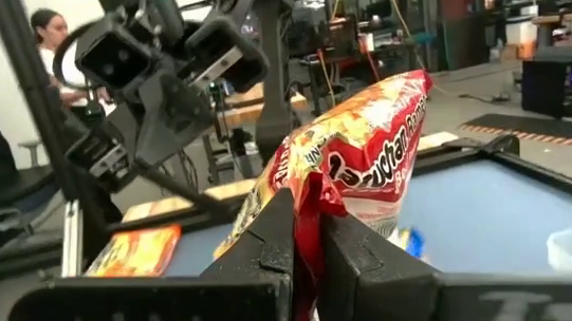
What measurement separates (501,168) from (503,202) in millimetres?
122

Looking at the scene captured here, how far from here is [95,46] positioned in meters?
0.256

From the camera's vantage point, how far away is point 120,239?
1.813 ft

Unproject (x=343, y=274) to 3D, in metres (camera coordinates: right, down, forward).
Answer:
(0.011, 0.022, 0.070)

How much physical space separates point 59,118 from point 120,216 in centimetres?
21.2

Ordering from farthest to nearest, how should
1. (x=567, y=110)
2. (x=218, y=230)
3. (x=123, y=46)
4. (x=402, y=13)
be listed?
1. (x=402, y=13)
2. (x=567, y=110)
3. (x=218, y=230)
4. (x=123, y=46)

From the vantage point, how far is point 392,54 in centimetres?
383.2

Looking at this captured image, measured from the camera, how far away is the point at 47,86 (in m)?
0.488

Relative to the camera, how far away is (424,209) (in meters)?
0.537

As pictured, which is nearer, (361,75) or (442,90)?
(361,75)

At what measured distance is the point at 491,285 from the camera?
0.037 metres

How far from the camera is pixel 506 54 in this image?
181.70 inches

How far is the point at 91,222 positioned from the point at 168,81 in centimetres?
41.7

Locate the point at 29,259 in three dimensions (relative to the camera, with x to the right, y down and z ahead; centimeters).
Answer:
(-43.8, 16.9, 57.3)

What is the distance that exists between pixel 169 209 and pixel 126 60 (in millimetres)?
472

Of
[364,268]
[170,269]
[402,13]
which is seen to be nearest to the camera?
[364,268]

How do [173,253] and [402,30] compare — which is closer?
[173,253]

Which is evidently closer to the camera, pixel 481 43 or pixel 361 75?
pixel 361 75

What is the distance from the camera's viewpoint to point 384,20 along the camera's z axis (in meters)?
3.993

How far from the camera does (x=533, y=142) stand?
2545 millimetres

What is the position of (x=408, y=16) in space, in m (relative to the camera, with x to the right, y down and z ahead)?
(1.464, -1.725, 4.114)

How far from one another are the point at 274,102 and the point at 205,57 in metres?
0.318

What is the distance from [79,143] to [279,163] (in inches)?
9.63
